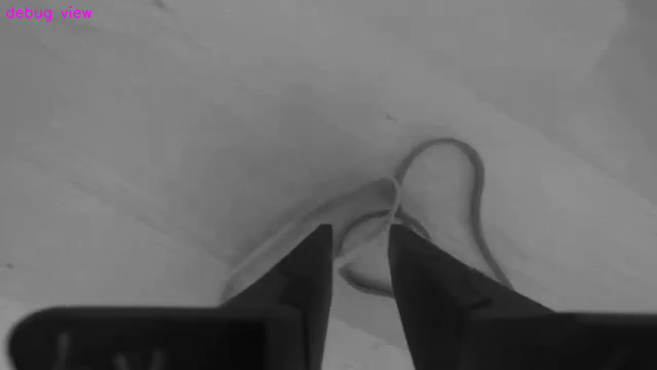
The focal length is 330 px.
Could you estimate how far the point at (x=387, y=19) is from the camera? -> around 107 mm
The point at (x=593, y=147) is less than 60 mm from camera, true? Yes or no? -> no
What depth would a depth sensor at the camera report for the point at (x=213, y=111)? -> around 111 mm
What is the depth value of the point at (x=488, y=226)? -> around 121 mm
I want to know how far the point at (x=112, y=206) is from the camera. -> around 116 mm
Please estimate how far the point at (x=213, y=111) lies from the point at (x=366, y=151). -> around 53 mm
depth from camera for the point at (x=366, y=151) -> around 115 mm
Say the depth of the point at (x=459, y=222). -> around 120 mm
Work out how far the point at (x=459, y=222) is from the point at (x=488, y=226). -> around 11 mm
